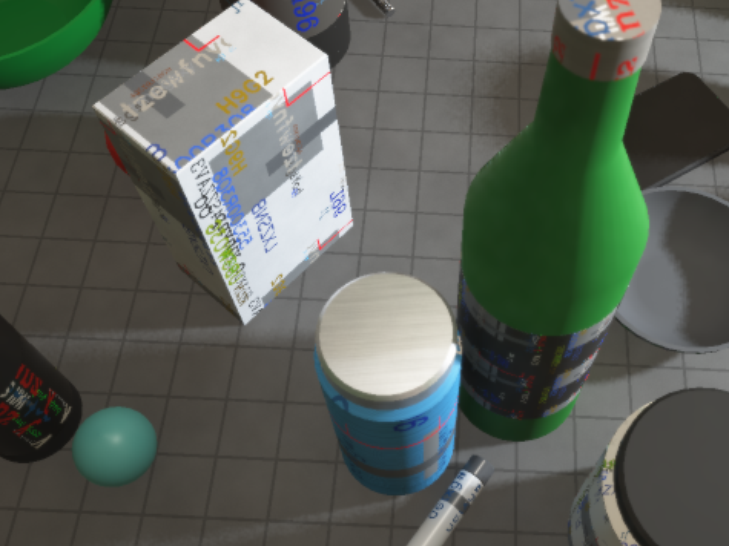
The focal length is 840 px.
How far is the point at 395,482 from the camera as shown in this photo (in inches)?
17.37

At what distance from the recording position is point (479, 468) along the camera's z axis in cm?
46.0

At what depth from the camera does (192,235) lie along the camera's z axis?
1.488 feet

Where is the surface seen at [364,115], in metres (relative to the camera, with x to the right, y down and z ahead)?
(0.001, -0.112, 0.602)

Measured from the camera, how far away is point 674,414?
350 mm

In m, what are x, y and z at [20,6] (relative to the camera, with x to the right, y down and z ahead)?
(-0.255, -0.200, 0.665)

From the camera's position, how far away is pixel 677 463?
34.0 centimetres

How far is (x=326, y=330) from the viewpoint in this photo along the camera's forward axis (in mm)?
354

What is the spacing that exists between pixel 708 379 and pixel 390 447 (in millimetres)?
223

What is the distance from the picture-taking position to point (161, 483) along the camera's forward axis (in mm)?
486

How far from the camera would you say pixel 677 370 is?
494mm

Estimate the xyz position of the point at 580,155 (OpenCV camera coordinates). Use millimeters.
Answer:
(73, -39, 275)

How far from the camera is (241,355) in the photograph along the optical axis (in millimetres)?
520
